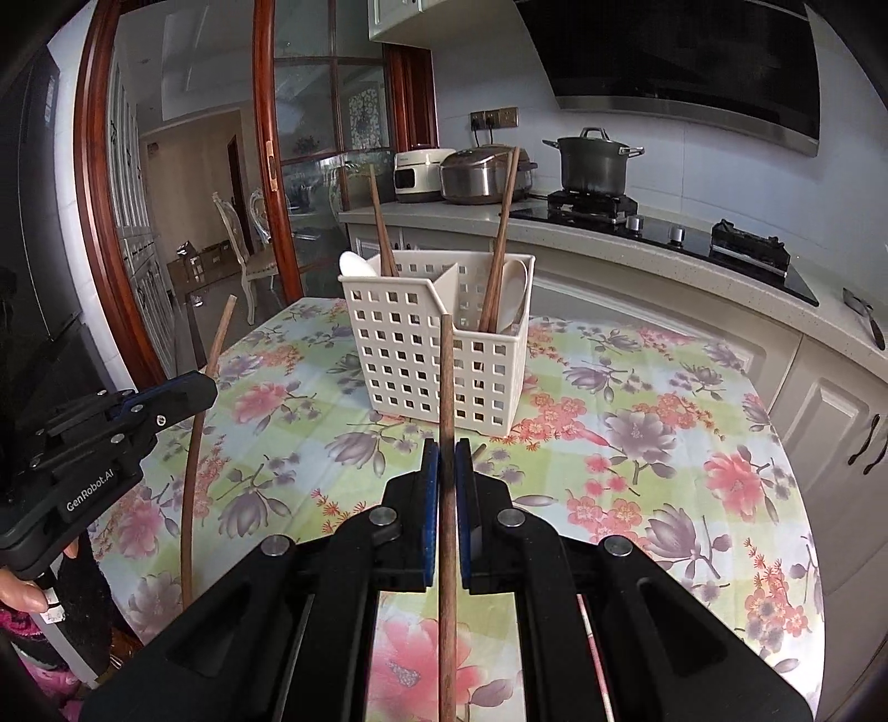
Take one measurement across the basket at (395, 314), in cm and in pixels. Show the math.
True size ≈ 16.1 cm
Opposite edges: (422, 420), (438, 251)
Apparent size = √((438 - 422)² + (420 - 251)²) = 170 px
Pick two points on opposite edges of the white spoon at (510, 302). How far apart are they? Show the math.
True size ≈ 6.0 cm
Opposite edges: (508, 326), (516, 259)
Apparent size = √((516 - 508)² + (326 - 259)²) = 67 px
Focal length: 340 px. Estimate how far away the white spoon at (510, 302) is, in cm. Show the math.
Depth = focal length · true size / apparent size = 340 · 6.0 / 67 = 30.4 cm
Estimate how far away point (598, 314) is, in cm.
69.3
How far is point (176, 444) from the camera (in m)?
0.311
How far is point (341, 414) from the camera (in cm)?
35.2
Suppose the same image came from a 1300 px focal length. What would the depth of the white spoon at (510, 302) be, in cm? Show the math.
Depth = focal length · true size / apparent size = 1300 · 6.0 / 67 = 116.4 cm
